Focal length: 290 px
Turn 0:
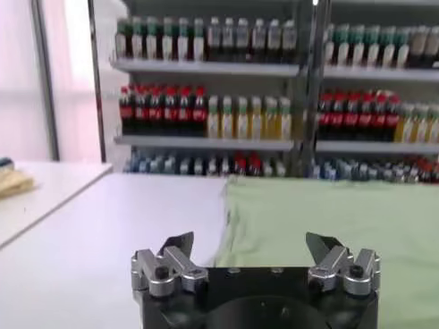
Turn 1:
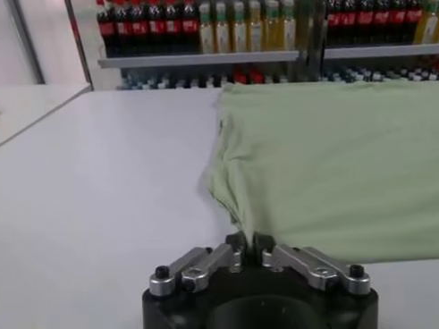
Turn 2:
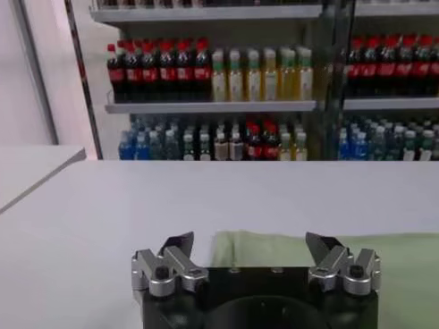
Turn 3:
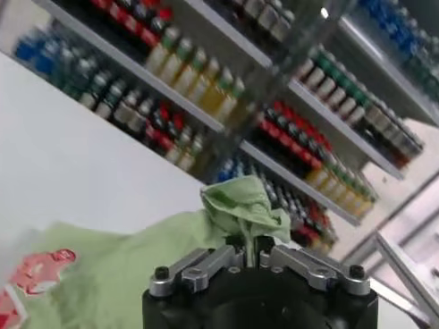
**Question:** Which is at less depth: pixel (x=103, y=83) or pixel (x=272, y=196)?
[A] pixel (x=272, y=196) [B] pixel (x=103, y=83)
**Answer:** [B] pixel (x=103, y=83)

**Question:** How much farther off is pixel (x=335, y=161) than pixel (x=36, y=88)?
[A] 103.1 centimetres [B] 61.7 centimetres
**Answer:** [A] 103.1 centimetres

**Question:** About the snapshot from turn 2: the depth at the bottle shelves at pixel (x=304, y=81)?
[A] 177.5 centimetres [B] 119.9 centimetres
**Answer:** [B] 119.9 centimetres

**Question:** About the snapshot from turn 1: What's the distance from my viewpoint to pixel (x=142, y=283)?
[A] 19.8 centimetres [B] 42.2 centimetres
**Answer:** [A] 19.8 centimetres

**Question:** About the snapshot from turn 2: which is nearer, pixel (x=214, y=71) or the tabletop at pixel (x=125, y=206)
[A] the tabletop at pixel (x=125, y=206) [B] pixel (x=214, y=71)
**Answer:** [A] the tabletop at pixel (x=125, y=206)

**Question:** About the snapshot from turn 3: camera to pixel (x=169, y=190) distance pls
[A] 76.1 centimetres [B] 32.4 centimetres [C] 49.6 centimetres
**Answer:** [C] 49.6 centimetres

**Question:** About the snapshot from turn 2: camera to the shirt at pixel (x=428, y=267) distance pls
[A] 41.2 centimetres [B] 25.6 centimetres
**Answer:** [B] 25.6 centimetres

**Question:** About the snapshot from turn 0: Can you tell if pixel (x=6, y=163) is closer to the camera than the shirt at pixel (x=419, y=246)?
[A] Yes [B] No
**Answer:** [B] No

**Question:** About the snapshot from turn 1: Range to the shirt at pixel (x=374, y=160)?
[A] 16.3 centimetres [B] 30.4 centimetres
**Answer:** [B] 30.4 centimetres

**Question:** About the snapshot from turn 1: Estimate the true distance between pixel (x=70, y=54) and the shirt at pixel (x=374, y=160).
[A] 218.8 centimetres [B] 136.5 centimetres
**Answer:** [A] 218.8 centimetres

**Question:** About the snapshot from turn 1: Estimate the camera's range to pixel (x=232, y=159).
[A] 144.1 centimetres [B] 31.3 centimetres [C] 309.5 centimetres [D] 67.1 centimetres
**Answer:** [B] 31.3 centimetres

